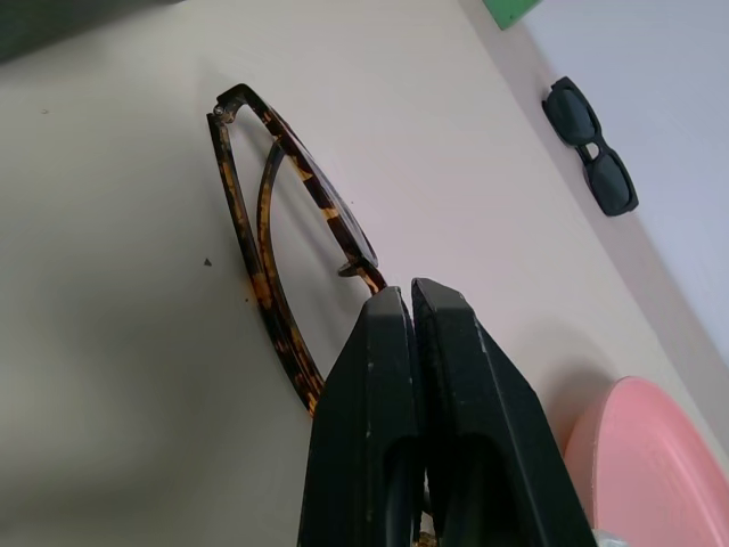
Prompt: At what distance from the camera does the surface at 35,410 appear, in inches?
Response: About 3.2 inches from the camera.

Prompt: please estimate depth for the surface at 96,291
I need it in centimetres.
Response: That's 9.7 centimetres.

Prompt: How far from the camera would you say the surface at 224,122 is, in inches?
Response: I'd estimate 5.1 inches.

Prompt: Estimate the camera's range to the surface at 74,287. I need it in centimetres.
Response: The surface at 74,287 sits about 9.4 centimetres away.

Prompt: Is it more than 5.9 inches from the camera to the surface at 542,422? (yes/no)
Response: no

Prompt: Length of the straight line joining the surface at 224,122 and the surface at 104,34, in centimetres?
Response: 3.8 centimetres or so.

